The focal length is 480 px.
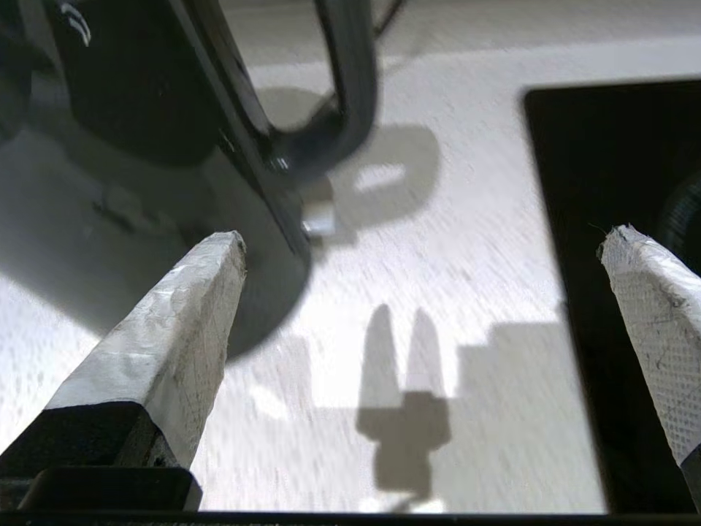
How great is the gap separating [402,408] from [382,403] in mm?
12

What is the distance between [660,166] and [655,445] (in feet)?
0.632

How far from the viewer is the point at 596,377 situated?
0.828ft

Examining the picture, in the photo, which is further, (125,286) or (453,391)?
(453,391)

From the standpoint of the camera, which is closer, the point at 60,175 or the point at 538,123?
the point at 60,175

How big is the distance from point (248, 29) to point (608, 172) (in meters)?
0.308

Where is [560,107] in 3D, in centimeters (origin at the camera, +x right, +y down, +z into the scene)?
(16.1, -11.9, 35.6)

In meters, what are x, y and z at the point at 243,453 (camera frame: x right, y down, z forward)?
(-0.058, 0.104, 0.262)

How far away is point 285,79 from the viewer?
0.409 metres

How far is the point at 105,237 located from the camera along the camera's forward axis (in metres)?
0.191

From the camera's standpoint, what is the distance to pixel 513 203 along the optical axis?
0.322 meters

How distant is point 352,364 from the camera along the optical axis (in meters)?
0.279

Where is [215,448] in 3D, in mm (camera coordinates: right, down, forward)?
(-74, 102, 265)

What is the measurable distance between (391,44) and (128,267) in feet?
0.981

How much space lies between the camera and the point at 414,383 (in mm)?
268

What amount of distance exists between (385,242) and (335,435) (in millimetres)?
128

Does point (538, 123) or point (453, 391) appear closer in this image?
point (453, 391)

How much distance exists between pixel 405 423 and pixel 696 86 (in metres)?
0.340

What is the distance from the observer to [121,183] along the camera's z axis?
17.7 centimetres

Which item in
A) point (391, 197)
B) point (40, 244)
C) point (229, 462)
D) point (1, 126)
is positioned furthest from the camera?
point (391, 197)

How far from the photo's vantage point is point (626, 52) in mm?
378

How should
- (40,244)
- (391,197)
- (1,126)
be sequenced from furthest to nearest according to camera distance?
(391,197)
(40,244)
(1,126)

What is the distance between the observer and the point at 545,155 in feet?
1.100
